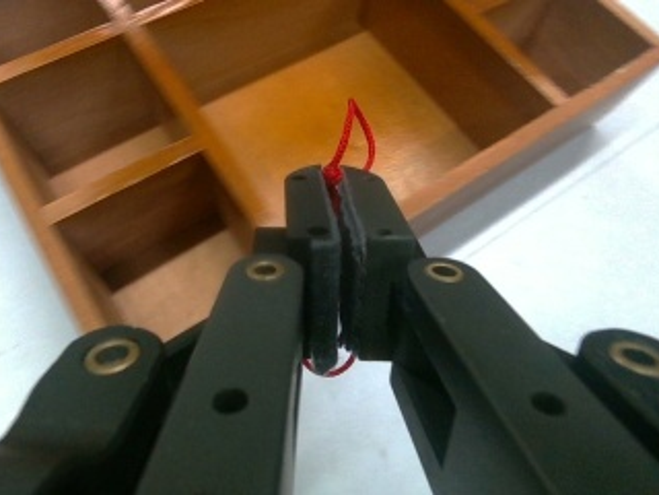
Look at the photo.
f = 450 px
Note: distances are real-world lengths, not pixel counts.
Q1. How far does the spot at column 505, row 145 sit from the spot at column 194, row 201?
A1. 121 millimeters.

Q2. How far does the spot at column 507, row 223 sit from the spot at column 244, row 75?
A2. 149 millimeters.

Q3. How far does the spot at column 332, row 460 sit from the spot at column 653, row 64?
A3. 210 millimeters.

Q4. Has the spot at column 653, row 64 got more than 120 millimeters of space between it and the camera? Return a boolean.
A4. True

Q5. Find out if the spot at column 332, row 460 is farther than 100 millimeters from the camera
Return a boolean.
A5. True

